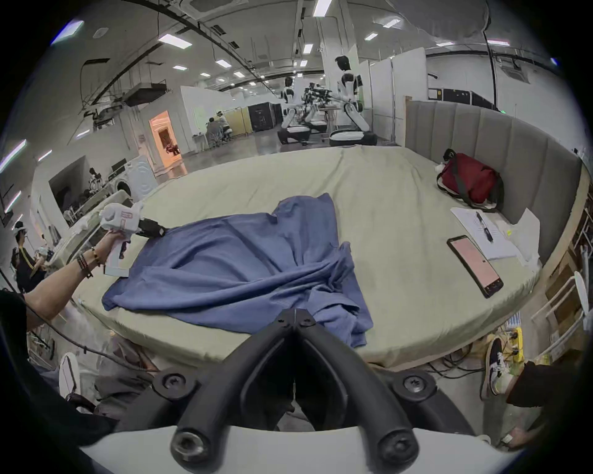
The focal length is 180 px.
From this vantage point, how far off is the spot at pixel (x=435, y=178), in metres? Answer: About 0.55 metres.
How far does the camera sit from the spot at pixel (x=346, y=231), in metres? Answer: About 0.38 metres.
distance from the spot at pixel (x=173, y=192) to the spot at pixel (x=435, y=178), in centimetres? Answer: About 134 centimetres.
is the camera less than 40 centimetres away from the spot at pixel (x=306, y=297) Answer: Yes.
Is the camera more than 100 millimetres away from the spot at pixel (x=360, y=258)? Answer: Yes.
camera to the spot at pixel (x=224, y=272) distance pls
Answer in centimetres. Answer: About 32 centimetres.
